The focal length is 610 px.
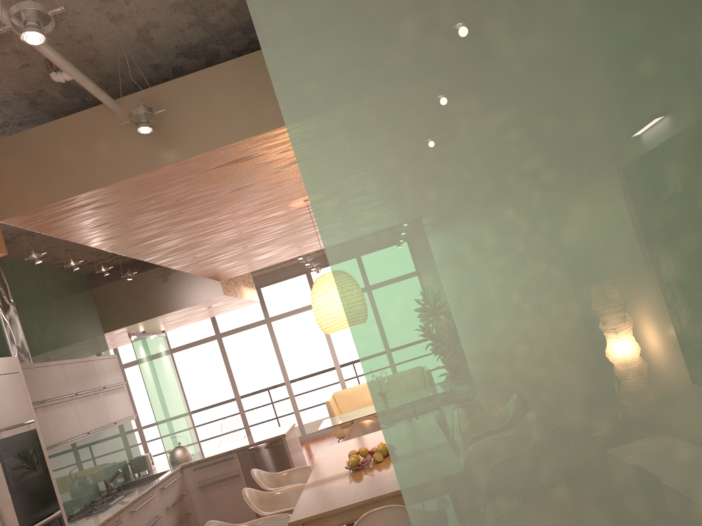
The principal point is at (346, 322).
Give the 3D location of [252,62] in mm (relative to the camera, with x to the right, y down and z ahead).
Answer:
(-465, -1286, 3002)

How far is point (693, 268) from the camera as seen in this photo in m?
1.86

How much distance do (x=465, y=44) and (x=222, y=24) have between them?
5.41 ft

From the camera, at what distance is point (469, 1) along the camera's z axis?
1899 millimetres

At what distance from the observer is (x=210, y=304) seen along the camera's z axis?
25.6 feet

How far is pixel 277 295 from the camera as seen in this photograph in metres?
11.7

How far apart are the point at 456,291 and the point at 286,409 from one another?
397 inches

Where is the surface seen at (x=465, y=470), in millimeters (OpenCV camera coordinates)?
(370, 467, 1891)

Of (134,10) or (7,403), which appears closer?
(134,10)

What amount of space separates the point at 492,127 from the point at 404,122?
27cm

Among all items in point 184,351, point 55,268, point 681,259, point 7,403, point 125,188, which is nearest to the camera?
point 681,259

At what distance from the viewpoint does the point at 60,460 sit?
5.69 meters

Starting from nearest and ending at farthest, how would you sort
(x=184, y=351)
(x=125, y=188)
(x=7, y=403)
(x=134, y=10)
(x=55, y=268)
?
(x=134, y=10)
(x=125, y=188)
(x=7, y=403)
(x=55, y=268)
(x=184, y=351)

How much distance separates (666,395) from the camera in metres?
1.86

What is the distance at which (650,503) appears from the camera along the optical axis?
186 cm

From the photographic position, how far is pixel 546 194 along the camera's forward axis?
6.17 ft

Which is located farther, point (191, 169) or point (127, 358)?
point (127, 358)

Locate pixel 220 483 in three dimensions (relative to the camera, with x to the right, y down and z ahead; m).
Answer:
(-1.38, 1.76, 6.59)

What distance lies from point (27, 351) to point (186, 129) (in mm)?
3165

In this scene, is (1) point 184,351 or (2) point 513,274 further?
(1) point 184,351

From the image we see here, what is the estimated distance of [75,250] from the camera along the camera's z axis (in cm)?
626

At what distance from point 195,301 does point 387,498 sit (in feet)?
15.3

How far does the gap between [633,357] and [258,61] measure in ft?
7.32
